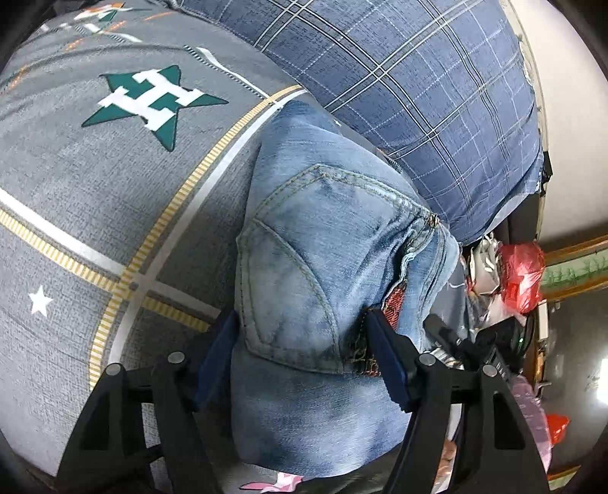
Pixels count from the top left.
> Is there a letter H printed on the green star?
Yes, a white letter H is printed on the green star.
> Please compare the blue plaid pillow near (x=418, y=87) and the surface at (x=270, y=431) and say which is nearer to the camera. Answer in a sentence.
The surface at (x=270, y=431) is nearer the lens.
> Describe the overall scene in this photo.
A black gripper is held over a folded piece of blue denim lying on a grey bedspread patterned with stars and crossing lines. A blue plaid item that looks like a pillow lies beyond it. Assorted clutter, including something shiny and red, is off to the right.
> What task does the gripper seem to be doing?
It seems to be folding or picking up a denim garment on a bed.
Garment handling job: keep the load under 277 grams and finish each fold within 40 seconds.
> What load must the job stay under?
277 grams
